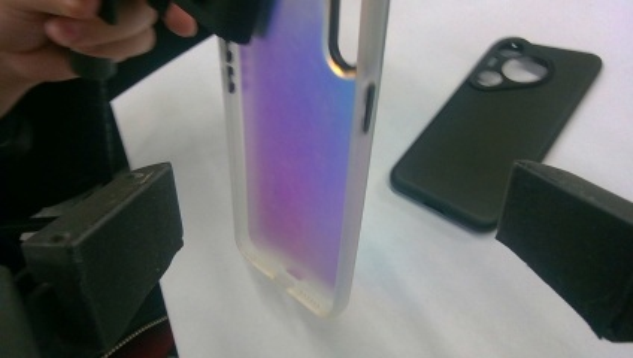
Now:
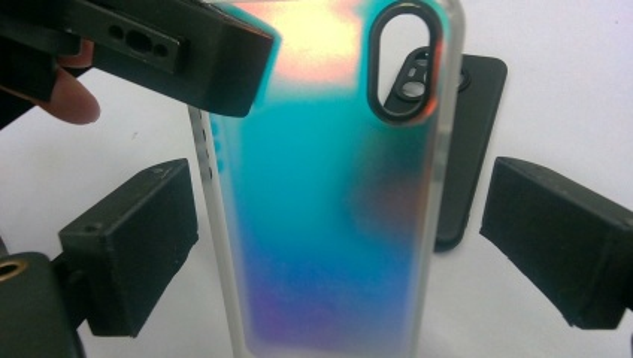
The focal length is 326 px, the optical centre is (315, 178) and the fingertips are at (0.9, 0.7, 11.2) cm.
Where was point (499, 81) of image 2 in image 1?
[588, 76]
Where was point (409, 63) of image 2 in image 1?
[491, 53]
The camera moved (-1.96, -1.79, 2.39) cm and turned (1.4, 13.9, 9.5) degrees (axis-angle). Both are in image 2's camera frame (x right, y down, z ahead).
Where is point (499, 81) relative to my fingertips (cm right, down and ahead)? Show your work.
In image 1: (588, 76)
Lens distortion: small
Without the rotation = (588, 76) rotated by (-1.4, -13.9, -9.5) degrees = (457, 67)
Disparity in x = 457 − 499 = -42 px
Pixels from centre = 457 − 315 = 142 px
Depth = (focal length × move right − pixels from centre × move ahead) ÷ disparity = (326 × (-1.96) − 142 × 2.39) ÷ (-42) = (-638.96 − 339.38) ÷ (-42) = -978.34 ÷ (-42) = 23.3 cm
Right of the camera = (x − centre x) × depth ÷ focal length = (499 − 315) × 23.3 ÷ 326 = 13.2 cm
Down from the camera = (y − centre y) × depth ÷ focal length = (81 − 178) × 23.3 ÷ 326 = -6.9 cm
Offset = (right, down, depth) − fingertips = (13.2, -6.9, 23.3) − (0.9, 0.7, 11.2) = (12.3, -7.6, 12.1) cm
Between the fingers? no
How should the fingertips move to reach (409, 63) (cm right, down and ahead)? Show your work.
In image 1: (491, 53)
Lens distortion: small
Without the rotation = (491, 53) rotated by (-1.4, -13.9, -9.5) degrees = (379, 54)
Disparity in x = 379 − 409 = -30 px
Pixels from centre = 379 − 315 = 64 px
Depth = (focal length × move right − pixels from centre × move ahead) ÷ disparity = (326 × (-1.96) − 64 × 2.39) ÷ (-30) = (-638.96 − 152.96) ÷ (-30) = -791.92 ÷ (-30) = 26.4 cm
Right of the camera = (x − centre x) × depth ÷ focal length = (409 − 315) × 26.4 ÷ 326 = 7.6 cm
Down from the camera = (y − centre y) × depth ÷ focal length = (63 − 178) × 26.4 ÷ 326 = -9.3 cm
Offset = (right, down, depth) − fingertips = (7.6, -9.3, 26.4) − (0.9, 0.7, 11.2) = (6.7, -10.0, 15.2) cm
Between the fingers? no
